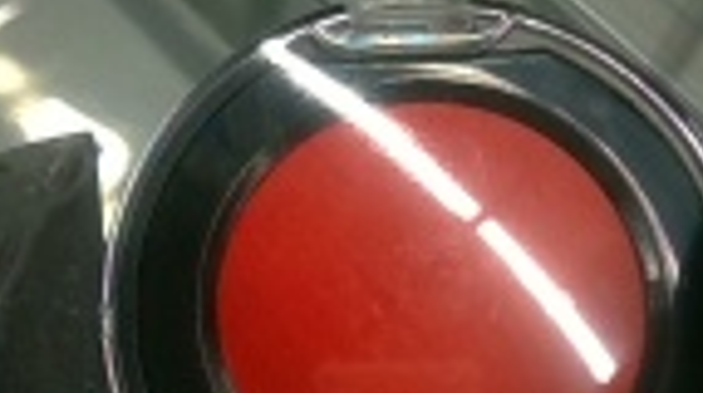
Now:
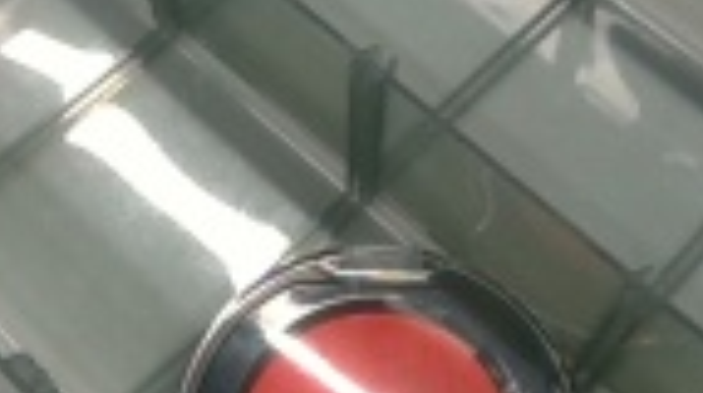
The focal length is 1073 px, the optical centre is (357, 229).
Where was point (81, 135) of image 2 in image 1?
hidden
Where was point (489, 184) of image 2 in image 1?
hidden
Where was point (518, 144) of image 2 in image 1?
hidden
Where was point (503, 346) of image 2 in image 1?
out of view
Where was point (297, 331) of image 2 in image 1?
out of view
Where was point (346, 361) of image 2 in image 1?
out of view
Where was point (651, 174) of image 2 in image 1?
out of view
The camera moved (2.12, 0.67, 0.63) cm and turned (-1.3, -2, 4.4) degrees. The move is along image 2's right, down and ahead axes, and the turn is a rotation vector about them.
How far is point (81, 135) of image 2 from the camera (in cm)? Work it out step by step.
Match in image 1: hidden, so can't triangulate
Estimated depth ≈ 18.9 cm
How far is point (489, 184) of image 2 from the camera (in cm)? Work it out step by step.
Match in image 1: hidden, so can't triangulate
Estimated depth ≈ 14.9 cm
